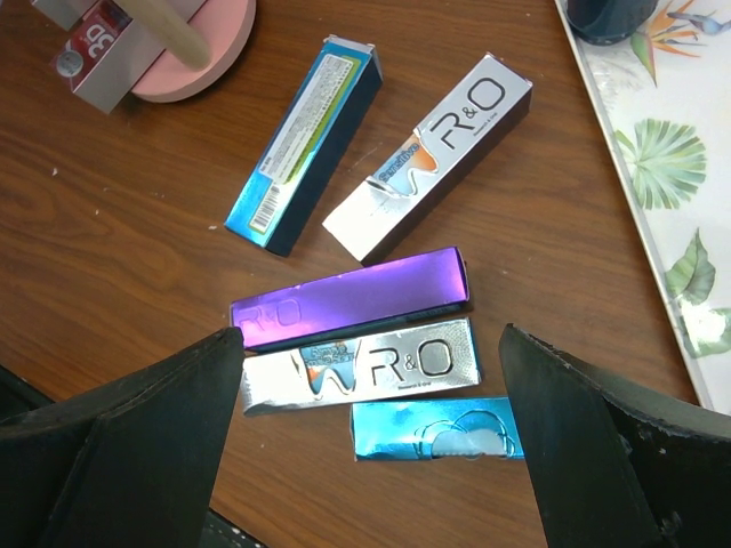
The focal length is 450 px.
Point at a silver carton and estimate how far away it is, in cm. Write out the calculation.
Position in the image: (425, 359)
Edges: (353, 338), (363, 399)
Size in pixels = √((363 - 353)² + (399 - 338)²) = 62 px
Real size ≈ 4.5 cm
Distance from the camera = focal length · real size / size in pixels = 450 · 4.5 / 62 = 32.7 cm
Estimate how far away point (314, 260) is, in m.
0.400
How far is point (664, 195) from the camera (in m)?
0.324
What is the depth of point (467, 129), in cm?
33.9
